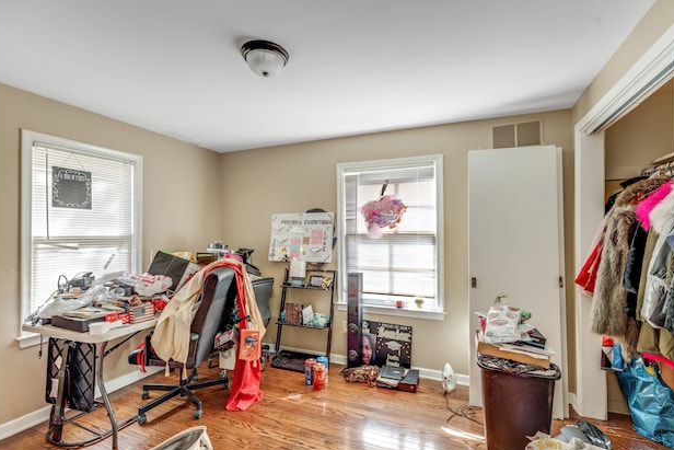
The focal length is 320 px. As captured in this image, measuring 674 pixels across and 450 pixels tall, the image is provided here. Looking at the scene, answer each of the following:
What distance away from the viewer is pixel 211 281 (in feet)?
7.81

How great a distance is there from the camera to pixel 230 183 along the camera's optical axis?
4.13 metres

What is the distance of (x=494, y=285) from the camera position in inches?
104

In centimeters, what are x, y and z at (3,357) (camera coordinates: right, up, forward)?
(-232, -92, 227)

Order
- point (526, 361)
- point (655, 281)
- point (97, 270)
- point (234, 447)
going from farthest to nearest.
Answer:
point (97, 270) > point (234, 447) > point (526, 361) > point (655, 281)

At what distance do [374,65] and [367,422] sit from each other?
248 centimetres

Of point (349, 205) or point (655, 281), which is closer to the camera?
point (655, 281)

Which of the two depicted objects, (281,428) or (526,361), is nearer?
(526,361)

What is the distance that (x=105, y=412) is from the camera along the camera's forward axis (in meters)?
2.54

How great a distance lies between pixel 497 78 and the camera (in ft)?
7.22

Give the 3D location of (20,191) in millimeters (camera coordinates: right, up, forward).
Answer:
(-2280, 245, 2347)

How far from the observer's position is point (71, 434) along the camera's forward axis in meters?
2.26

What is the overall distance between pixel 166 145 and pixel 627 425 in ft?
15.2

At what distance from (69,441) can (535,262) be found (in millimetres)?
3572

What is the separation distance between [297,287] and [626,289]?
2.68 metres

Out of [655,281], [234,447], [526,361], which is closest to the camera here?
[655,281]

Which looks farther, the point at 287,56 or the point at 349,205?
the point at 349,205

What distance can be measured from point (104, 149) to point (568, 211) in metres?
3.99

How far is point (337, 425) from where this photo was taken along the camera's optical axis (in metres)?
2.35

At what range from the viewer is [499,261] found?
2.64 metres

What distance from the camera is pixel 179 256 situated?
3.13 meters

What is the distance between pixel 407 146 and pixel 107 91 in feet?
8.37

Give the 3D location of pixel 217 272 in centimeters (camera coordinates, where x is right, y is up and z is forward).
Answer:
(-89, -35, 242)
